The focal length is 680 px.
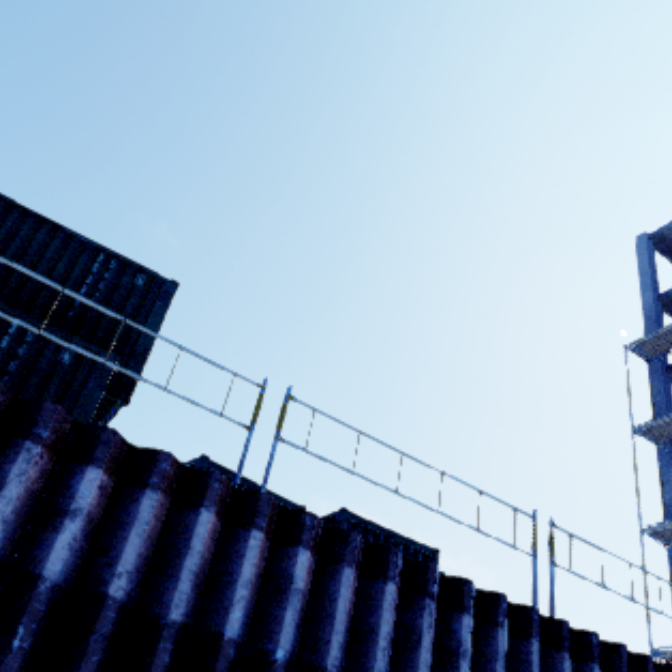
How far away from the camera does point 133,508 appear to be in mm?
5622

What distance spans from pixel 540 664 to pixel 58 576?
5.21 meters

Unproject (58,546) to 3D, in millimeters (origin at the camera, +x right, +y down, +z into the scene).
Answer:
(-2035, 1558, 5167)

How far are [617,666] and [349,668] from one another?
3.74 metres

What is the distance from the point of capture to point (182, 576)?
5.58 meters

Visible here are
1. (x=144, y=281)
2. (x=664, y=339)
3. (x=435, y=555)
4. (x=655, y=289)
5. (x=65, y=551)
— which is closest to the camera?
(x=65, y=551)

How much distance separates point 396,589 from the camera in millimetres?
6762

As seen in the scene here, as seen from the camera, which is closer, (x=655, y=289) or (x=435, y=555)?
(x=435, y=555)

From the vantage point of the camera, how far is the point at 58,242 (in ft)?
38.9

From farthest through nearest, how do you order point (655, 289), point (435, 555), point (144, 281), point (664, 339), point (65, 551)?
point (655, 289), point (664, 339), point (435, 555), point (144, 281), point (65, 551)

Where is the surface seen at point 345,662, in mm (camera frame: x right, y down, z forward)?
(102, 2942, 6210)

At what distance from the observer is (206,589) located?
5.78 metres

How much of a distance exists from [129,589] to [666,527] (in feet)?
72.7

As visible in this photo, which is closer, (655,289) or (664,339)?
(664,339)

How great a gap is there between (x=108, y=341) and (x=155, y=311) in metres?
1.05

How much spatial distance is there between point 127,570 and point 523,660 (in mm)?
4384

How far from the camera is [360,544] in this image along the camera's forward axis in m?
6.73

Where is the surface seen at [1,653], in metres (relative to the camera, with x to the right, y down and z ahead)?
(-2.24, 2.14, 4.73)

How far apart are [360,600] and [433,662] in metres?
1.01

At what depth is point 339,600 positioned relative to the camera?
20.6ft

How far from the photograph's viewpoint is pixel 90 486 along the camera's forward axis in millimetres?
5470

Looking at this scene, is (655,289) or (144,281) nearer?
(144,281)

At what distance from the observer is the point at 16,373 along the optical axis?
30.1 ft
